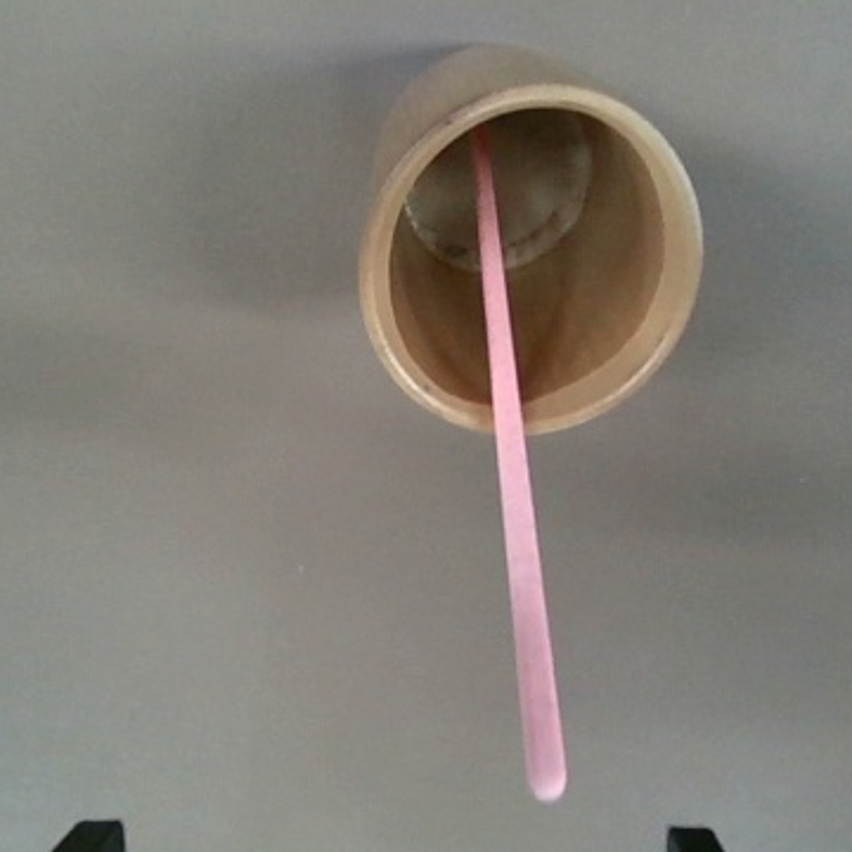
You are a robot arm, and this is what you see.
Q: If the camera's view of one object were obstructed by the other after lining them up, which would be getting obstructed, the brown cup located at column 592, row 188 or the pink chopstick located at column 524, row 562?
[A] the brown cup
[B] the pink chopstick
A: [A] the brown cup
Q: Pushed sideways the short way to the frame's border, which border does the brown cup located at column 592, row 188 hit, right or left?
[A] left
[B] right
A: [B] right
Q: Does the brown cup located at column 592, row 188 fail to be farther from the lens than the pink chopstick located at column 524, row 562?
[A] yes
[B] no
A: [B] no
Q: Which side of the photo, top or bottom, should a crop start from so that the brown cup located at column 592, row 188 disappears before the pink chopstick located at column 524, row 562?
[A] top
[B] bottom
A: [A] top
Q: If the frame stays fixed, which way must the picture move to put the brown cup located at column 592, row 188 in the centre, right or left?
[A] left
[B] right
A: [A] left
